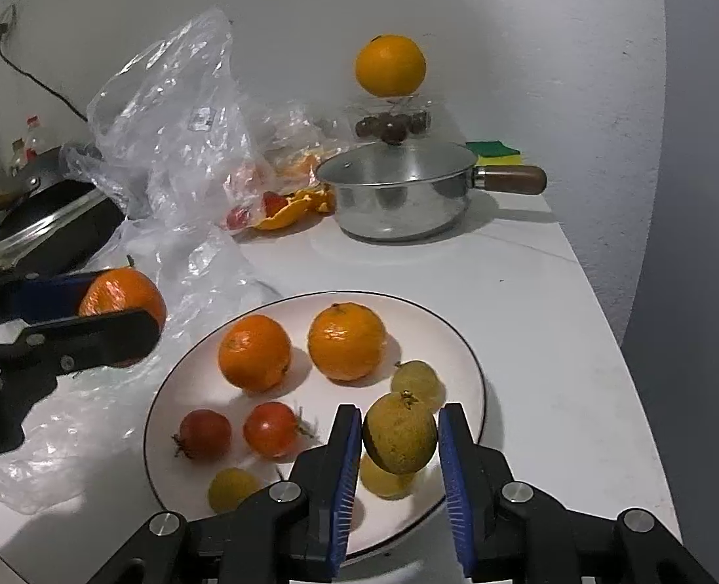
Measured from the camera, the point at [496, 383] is 21.9 cm away.
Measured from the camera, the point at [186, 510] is 15.1 cm away.
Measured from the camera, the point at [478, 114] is 58.6 cm away.
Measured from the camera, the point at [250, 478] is 16.1 cm away.
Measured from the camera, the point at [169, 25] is 58.3 cm away.
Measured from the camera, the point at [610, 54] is 46.9 cm away.
